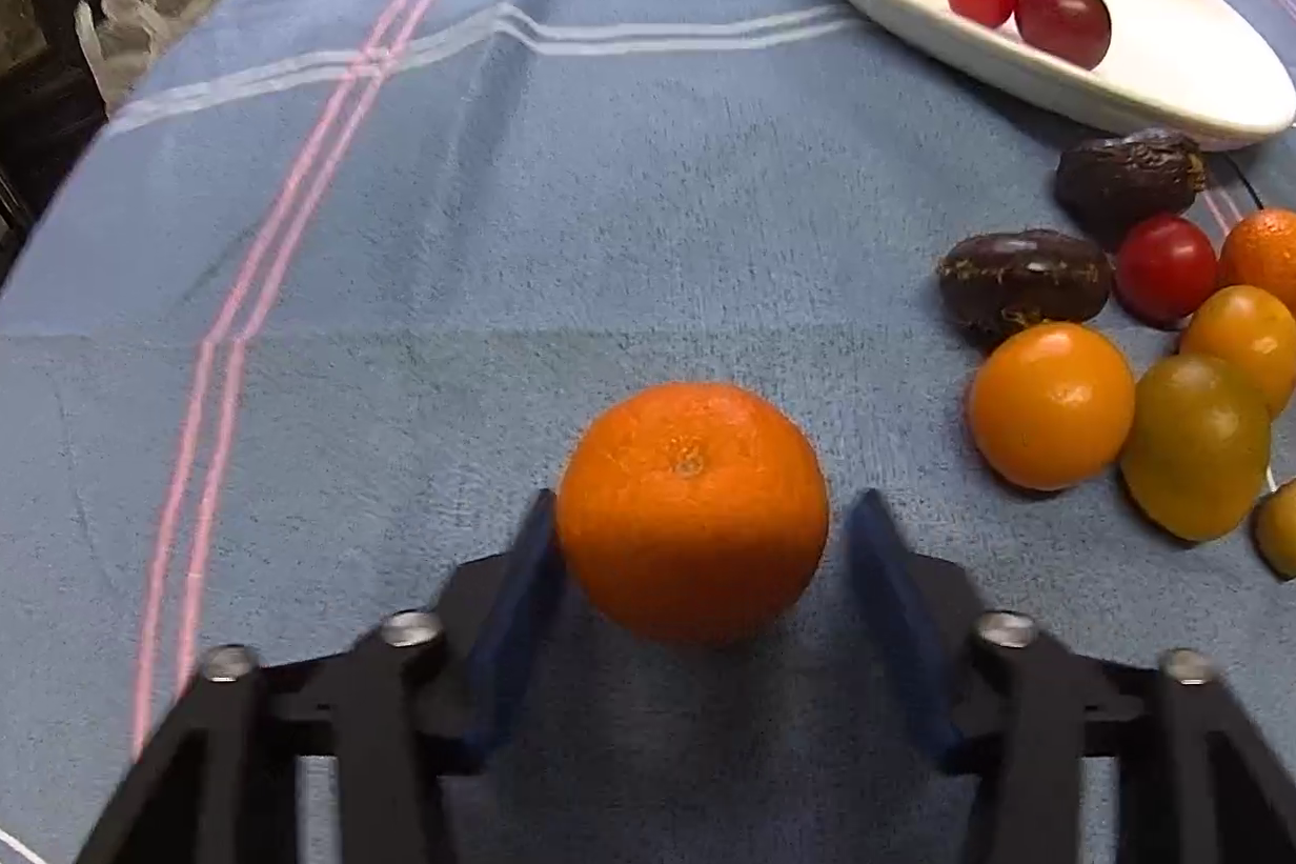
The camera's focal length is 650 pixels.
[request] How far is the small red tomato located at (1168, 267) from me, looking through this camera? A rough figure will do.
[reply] 14 centimetres
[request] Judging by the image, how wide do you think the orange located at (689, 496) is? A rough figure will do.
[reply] 4 centimetres
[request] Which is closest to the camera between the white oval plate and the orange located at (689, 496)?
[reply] The orange
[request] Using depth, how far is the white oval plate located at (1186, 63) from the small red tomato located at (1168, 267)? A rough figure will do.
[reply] 19 centimetres
